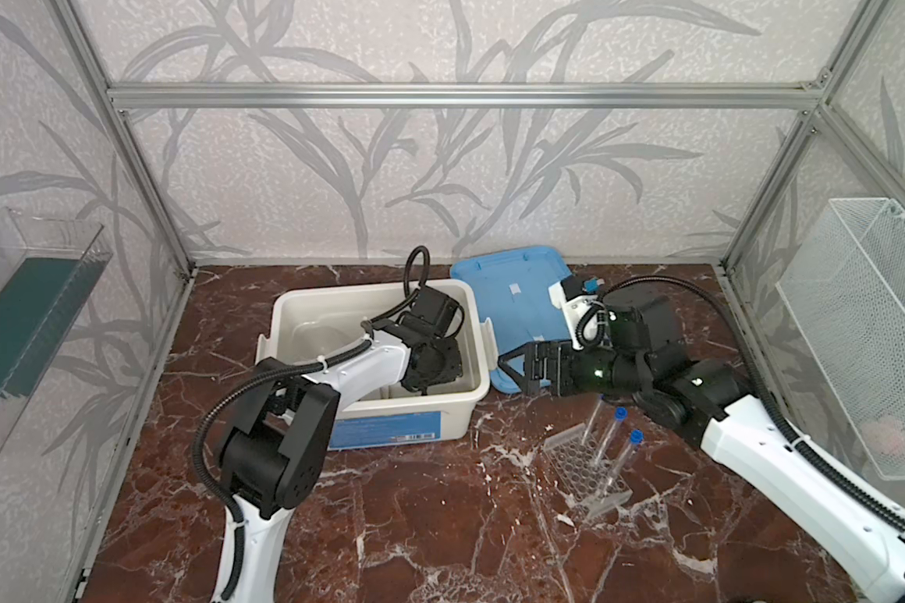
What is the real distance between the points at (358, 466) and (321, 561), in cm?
15.4
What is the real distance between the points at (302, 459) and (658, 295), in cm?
39.3
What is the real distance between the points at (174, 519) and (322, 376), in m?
0.484
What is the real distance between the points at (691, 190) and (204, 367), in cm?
101.1
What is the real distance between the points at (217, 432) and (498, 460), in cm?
48.3
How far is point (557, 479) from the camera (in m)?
0.926
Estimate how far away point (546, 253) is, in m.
1.251
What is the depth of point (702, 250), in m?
1.269
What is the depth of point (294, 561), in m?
0.848
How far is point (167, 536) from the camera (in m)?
0.878
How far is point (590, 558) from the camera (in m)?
0.849
